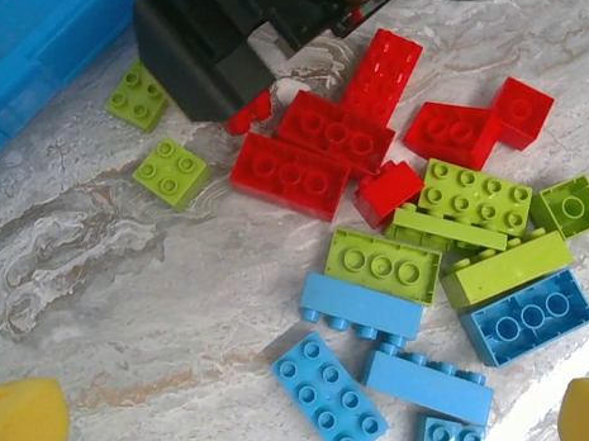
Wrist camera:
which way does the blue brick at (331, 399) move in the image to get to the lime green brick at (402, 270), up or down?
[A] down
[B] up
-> B
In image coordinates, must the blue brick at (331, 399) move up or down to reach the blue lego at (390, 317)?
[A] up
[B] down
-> A
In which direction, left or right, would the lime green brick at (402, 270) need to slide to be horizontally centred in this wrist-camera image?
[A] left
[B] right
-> A
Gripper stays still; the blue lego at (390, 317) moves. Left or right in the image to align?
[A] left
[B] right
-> A
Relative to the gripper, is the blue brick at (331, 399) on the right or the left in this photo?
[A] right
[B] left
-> A
